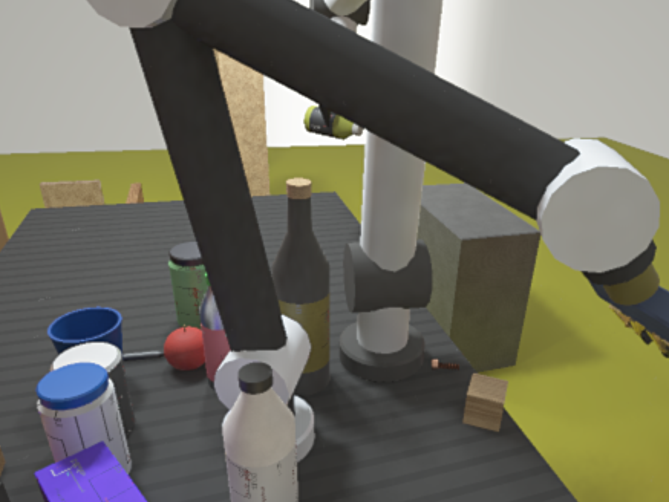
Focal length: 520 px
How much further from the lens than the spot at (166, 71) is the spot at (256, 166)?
Roughly 80.5 inches.
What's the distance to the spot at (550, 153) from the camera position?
Around 15.3 inches.
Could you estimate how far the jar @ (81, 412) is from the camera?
Depth: 21.5 inches.
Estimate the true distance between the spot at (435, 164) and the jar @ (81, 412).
Close to 16.7 inches.
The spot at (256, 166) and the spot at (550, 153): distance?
Estimated: 87.1 inches.
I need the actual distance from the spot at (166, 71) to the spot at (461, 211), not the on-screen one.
roughly 60.7 inches
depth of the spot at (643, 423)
Somewhere near 65.4 inches.
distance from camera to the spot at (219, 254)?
I'd estimate 20.9 inches.
